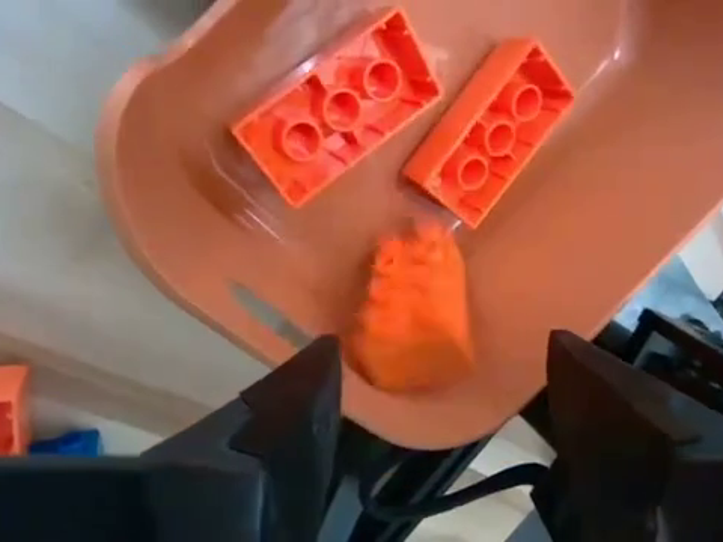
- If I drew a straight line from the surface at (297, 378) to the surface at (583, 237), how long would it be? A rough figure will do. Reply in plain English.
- Around 15 centimetres.
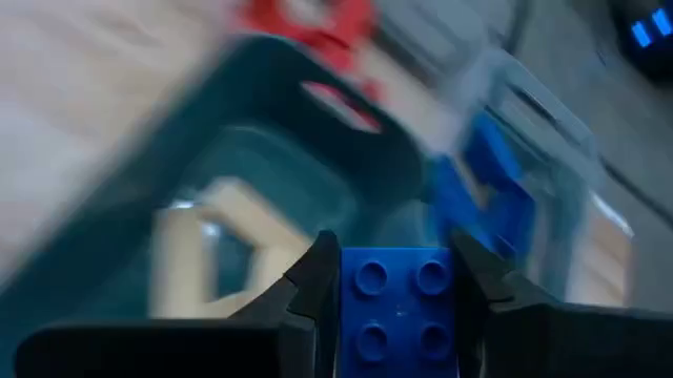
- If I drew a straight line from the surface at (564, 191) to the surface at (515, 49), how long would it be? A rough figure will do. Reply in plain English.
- Around 202 centimetres.
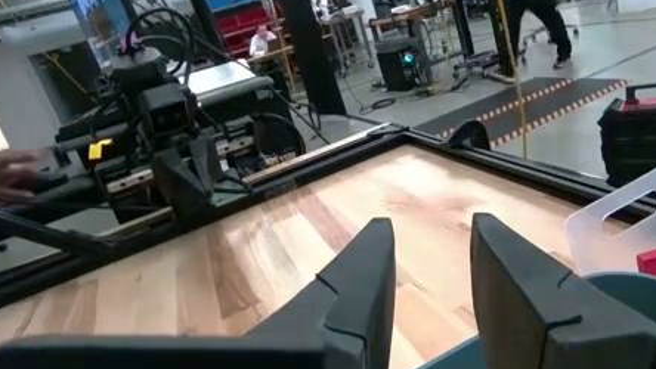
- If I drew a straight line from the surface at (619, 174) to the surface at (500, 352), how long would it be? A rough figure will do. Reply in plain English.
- Around 237 centimetres.
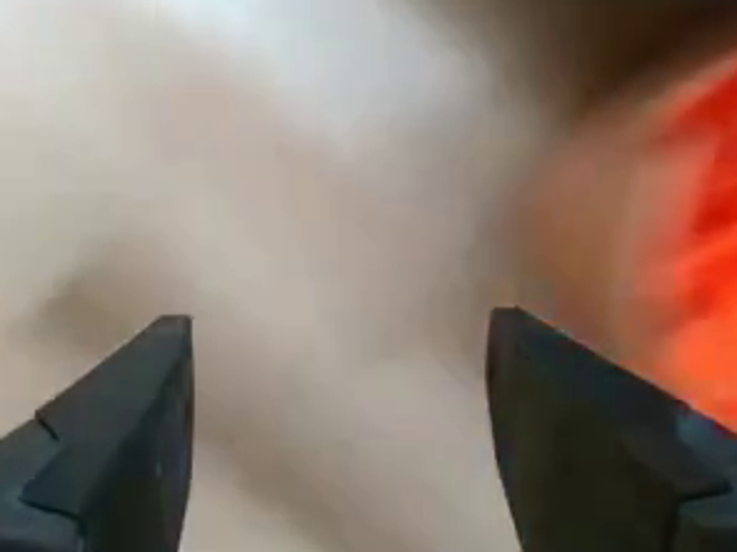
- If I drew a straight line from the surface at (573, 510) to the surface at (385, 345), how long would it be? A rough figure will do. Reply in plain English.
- Around 16 centimetres.
